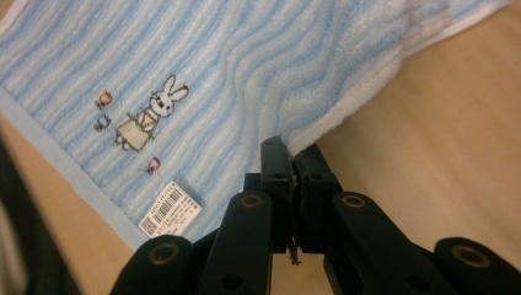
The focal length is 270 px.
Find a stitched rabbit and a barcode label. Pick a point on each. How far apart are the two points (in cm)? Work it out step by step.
Stitched rabbit: at (134, 132), depth ≈ 18.4 cm
Barcode label: at (175, 210), depth ≈ 17.6 cm
Difference in the image plane ≈ 6.1 cm
Depth difference = 18.4 - 17.6 = 0.8 cm
Total distance = sqrt(difference in the image plane^2 + depth difference^2) = sqrt(6.1^2 + 0.8^2) = 6.2 cm
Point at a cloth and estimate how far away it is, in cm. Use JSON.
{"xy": [150, 86], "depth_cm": 18.8}
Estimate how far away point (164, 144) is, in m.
0.182
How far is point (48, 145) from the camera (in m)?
0.186
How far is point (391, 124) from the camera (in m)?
0.179
